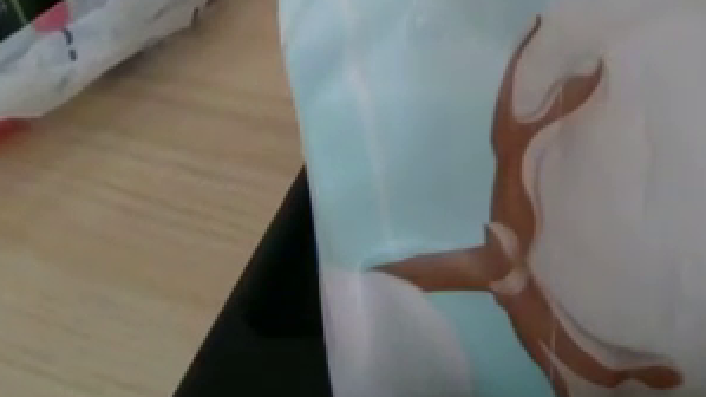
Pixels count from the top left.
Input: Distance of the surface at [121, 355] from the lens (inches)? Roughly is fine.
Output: Roughly 9 in from the viewpoint.
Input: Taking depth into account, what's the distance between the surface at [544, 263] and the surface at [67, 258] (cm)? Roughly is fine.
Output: They're about 21 cm apart.
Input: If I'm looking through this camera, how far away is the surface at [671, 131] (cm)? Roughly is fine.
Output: 7 cm from the camera.
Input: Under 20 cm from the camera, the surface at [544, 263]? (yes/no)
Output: Yes.
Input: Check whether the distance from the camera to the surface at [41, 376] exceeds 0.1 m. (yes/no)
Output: Yes.
